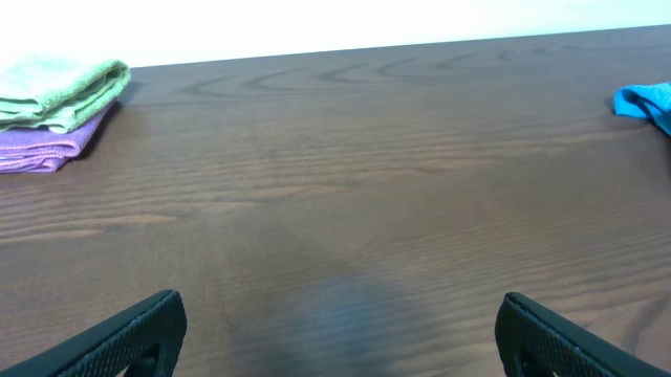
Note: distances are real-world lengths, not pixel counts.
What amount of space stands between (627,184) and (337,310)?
34.1 cm

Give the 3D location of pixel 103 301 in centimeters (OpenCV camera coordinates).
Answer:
(-17.1, 8.2, 24.5)

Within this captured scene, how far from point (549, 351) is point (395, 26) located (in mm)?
650

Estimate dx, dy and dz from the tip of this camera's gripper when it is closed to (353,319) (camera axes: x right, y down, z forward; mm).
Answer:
(12, 59, 146)

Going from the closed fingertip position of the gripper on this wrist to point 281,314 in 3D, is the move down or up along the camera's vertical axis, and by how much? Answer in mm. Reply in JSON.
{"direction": "down", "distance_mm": 56}

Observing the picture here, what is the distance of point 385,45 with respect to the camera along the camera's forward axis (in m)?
0.640

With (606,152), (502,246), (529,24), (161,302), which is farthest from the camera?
(529,24)

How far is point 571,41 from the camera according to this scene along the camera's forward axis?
0.681m

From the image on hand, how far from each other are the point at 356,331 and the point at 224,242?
0.435 ft

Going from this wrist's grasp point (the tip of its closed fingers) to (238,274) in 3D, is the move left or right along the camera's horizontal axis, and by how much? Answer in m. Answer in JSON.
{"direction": "left", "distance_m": 0.077}

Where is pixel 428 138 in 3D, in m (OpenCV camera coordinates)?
(0.108, -0.061, 0.410)

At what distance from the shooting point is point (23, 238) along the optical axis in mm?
284

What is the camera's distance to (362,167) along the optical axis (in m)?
0.368

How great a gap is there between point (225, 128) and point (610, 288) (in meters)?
0.412

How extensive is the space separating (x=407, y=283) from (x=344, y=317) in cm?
5.7

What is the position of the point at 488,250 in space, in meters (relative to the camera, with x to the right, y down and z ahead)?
(0.128, 0.053, 0.289)

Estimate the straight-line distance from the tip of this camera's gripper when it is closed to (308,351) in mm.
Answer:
150

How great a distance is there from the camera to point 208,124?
420 mm

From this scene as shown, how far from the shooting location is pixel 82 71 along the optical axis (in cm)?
38.7

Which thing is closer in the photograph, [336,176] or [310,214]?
[310,214]

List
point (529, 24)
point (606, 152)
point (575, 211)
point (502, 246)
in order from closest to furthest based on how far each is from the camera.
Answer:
1. point (502, 246)
2. point (575, 211)
3. point (606, 152)
4. point (529, 24)

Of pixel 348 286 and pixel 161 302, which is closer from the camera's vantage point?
pixel 161 302

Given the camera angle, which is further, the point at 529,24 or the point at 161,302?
the point at 529,24

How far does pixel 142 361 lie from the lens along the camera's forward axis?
8.1 cm

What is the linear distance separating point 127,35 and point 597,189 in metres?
0.666

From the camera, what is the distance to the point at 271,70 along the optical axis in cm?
53.7

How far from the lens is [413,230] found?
0.303m
